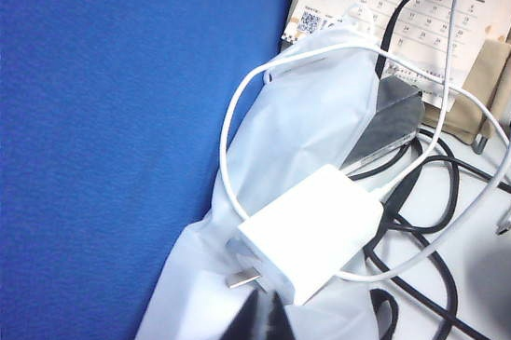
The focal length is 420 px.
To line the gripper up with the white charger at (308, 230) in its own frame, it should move 0.9 cm to the right and 6.8 cm down.
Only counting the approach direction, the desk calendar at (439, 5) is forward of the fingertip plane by 26.8 cm.
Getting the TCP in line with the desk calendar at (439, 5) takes 10.9 cm to the right and 0.4 cm up.
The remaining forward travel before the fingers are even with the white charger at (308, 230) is 9.5 cm.
